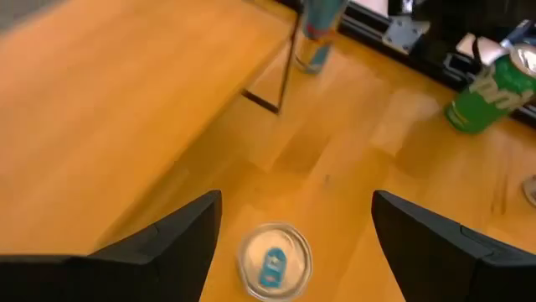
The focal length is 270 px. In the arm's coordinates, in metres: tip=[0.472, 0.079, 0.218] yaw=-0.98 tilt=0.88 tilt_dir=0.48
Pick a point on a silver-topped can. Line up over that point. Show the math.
Silver-topped can: at (274, 260)
Spot straight below the gripper: (269, 246)
Gap right in the picture ≈ 0.003 m
Gap up in the picture ≈ -0.009 m
Picture right, in the arm's axes = (cos(yaw), sin(yaw)) = (cos(-0.98), sin(-0.98)) = (0.557, -0.830)
Picture up, in the arm's axes = (-sin(yaw), cos(yaw)) = (0.830, 0.557)
Move = gap right · picture right + gap up · picture up = 0.003 · (0.557, -0.830) + (-0.009) · (0.830, 0.557) = (-0.006, -0.008) m
Goal = tip + move = (0.472, 0.079) + (-0.006, -0.008) = (0.466, 0.071) m
Distance to move = √((-0.006)² + (-0.008)²) = 0.010 m
Lined up before the move (within 0.02 m)? 0.010 < 0.02, so yes
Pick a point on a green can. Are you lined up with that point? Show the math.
Green can: at (486, 92)
Spot straight below the gripper: (269, 246)
Gap right in the picture ≈ 0.294 m
Gap up in the picture ≈ 0.207 m
Picture right, in the arm's axes = (cos(yaw), sin(yaw)) = (cos(-0.98), sin(-0.98)) = (0.557, -0.830)
Picture up, in the arm's axes = (-sin(yaw), cos(yaw)) = (0.830, 0.557)
Move = gap right · picture right + gap up · picture up = 0.294 · (0.557, -0.830) + 0.207 · (0.830, 0.557) = (0.336, -0.129) m
Goal = tip + move = (0.472, 0.079) + (0.336, -0.129) = (0.808, -0.050) m
Distance to move = √(0.336² + (-0.129)²) = 0.360 m
Lined up (within 0.02 m)? 0.360 ≥ 0.02, so no
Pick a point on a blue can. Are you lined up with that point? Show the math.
Blue can: at (318, 38)
Spot straight below the gripper: (269, 246)
Gap right in the picture ≈ 0.075 m
Gap up in the picture ≈ 0.289 m
Picture right, in the arm's axes = (cos(yaw), sin(yaw)) = (cos(-0.98), sin(-0.98)) = (0.557, -0.830)
Picture up, in the arm's axes = (-sin(yaw), cos(yaw)) = (0.830, 0.557)
Move = gap right · picture right + gap up · picture up = 0.075 · (0.557, -0.830) + 0.289 · (0.830, 0.557) = (0.282, 0.099) m
Goal = tip + move = (0.472, 0.079) + (0.282, 0.099) = (0.754, 0.178) m
Distance to move = √(0.282² + 0.099²) = 0.299 m
Lined up (within 0.02 m)? 0.299 ≥ 0.02, so no
